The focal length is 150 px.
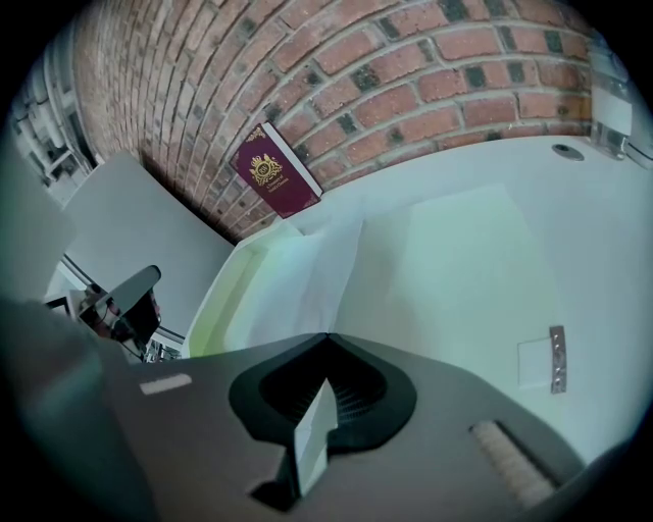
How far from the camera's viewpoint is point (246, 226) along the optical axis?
25.46 inches

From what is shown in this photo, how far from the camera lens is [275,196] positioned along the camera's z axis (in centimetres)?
37.9

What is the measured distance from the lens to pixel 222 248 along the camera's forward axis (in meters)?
0.66

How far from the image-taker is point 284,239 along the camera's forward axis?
303 mm

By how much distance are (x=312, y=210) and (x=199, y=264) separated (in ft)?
1.92

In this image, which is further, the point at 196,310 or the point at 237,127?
the point at 196,310

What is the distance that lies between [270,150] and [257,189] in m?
0.13

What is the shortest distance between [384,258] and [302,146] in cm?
30.6

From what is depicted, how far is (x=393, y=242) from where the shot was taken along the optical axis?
173 mm

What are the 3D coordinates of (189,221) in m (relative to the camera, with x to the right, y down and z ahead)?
(-0.619, -0.160, 0.535)

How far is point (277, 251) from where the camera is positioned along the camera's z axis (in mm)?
333

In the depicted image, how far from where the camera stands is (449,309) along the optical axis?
10.4 centimetres

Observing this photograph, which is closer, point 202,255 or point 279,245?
point 279,245

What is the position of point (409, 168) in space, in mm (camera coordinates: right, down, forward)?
(145, -161, 236)

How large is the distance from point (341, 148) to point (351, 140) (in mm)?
28

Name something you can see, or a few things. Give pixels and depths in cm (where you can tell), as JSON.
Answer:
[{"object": "sheet", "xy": [307, 276]}, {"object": "folder", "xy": [219, 307], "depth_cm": 32.8}]

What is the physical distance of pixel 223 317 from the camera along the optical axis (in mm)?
313

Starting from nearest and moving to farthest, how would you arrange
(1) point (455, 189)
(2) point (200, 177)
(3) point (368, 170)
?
(1) point (455, 189) < (3) point (368, 170) < (2) point (200, 177)
